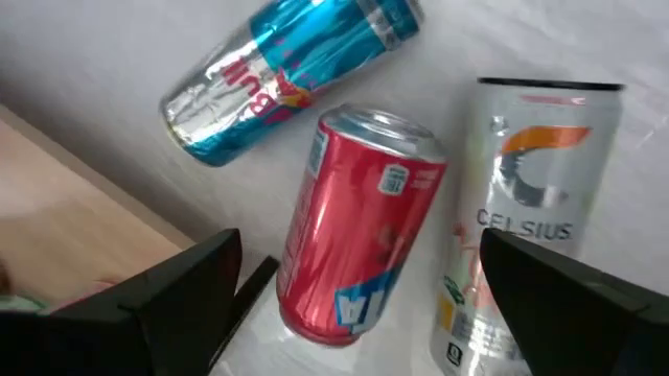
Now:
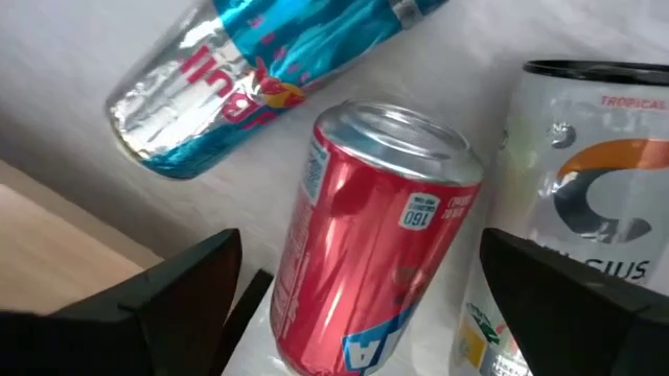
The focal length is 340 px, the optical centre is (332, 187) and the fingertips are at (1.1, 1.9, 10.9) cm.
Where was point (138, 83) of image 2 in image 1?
[188, 85]
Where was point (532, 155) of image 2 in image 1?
[482, 144]
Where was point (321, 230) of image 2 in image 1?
[320, 198]
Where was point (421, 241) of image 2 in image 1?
[397, 205]
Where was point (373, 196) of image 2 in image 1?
[361, 169]
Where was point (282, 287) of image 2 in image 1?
[288, 253]
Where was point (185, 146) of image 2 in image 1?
[219, 135]
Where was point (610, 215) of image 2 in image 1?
[538, 185]
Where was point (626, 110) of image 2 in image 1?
[544, 105]
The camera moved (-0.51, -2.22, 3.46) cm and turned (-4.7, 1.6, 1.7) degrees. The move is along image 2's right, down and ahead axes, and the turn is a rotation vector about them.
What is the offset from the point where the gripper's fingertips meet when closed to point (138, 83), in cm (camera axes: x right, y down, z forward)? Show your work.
Match in image 1: (188, 85)
Lens distortion: small
Without the rotation = (188, 85) rotated by (4.7, -1.6, -1.7) degrees = (169, 57)
Disparity in x = 169 - 138 = 31 px
Pixels from centre = 169 - 332 = -163 px
Depth = (focal length * move right - pixels from centre * move ahead) / disparity = (340 * (-0.51) - (-163) * 3.46) / 31 = (-173.4 - (-563.98)) / 31 = 390.58 / 31 = 12.6 cm
Right of the camera = (x - centre x) * depth / focal length = (138 - 332) * 12.6 / 340 = -7.2 cm
Down from the camera = (y - centre y) * depth / focal length = (83 - 187) * 12.6 / 340 = -3.9 cm
Offset = (right, down, depth) - fingertips = (-7.2, -3.9, 12.6) - (1.1, 1.9, 10.9) = (-8.3, -5.8, 1.7) cm
Between the fingers? no
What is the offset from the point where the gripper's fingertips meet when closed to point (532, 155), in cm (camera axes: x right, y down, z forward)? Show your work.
Match in image 1: (482, 144)
Lens distortion: small
Without the rotation = (482, 144) rotated by (4.7, -1.6, -1.7) degrees = (471, 112)
Disparity in x = 471 - 532 = -61 px
Pixels from centre = 471 - 332 = 139 px
Depth = (focal length * move right - pixels from centre * move ahead) / disparity = (340 * (-0.51) - 139 * 3.46) / (-61) = (-173.4 - 480.94) / (-61) = -654.34 / (-61) = 10.7 cm
Right of the camera = (x - centre x) * depth / focal length = (532 - 332) * 10.7 / 340 = 6.3 cm
Down from the camera = (y - centre y) * depth / focal length = (155 - 187) * 10.7 / 340 = -1.0 cm
Offset = (right, down, depth) - fingertips = (6.3, -1.0, 10.7) - (1.1, 1.9, 10.9) = (5.2, -2.9, -0.2) cm
Between the fingers? no
